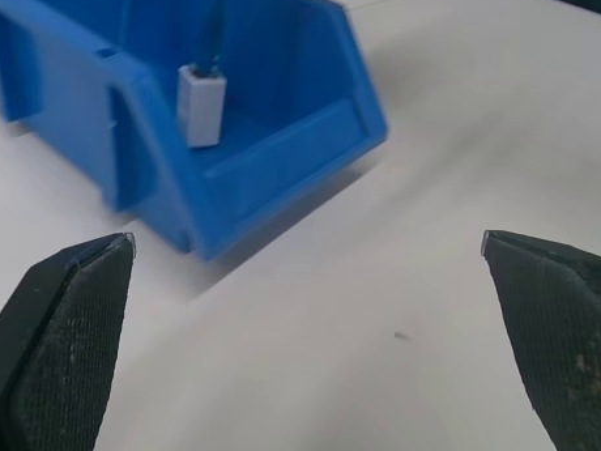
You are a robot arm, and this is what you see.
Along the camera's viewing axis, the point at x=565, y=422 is 3.2 inches out.
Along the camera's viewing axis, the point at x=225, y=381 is 6.7 inches out.
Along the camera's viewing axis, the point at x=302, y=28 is 9.4 inches out.
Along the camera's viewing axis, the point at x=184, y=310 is 7.3 inches out.
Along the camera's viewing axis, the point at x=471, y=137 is 12.4 inches out.
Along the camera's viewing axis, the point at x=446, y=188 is 10.7 inches out.
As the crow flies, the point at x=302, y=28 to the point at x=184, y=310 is 5.5 inches.
